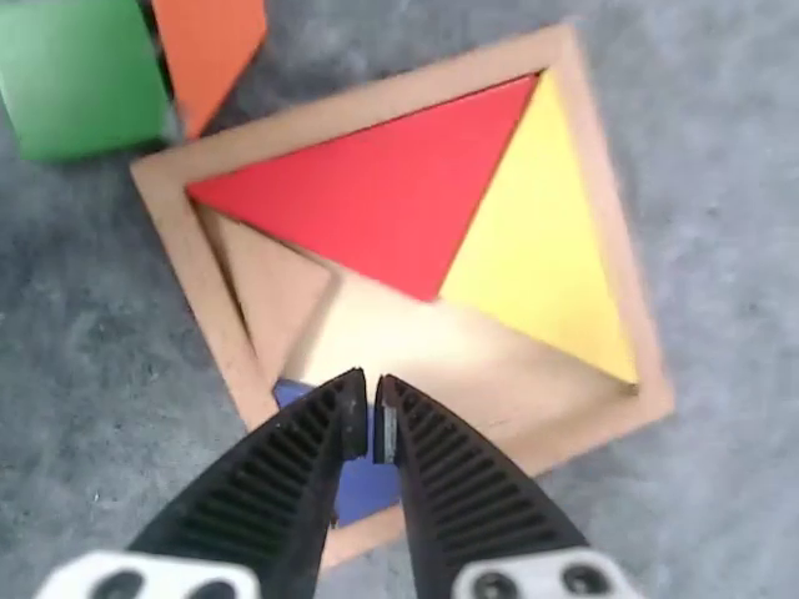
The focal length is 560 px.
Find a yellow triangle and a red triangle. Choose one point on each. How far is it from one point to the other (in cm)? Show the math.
Yellow triangle: pixel (528, 268), depth ≈ 16.0 cm
Red triangle: pixel (381, 199), depth ≈ 14.8 cm
Difference across the image ≈ 4.5 cm
Depth difference = 16.0 - 14.8 = 1.2 cm
Total distance = √(difference across the image² + depth difference²) = √(4.5² + 1.2²) = 4.7 cm
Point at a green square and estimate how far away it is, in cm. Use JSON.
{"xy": [81, 84], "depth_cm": 12.8}
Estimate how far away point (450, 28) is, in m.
0.156
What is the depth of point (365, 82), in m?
0.152
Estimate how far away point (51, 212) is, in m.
0.141
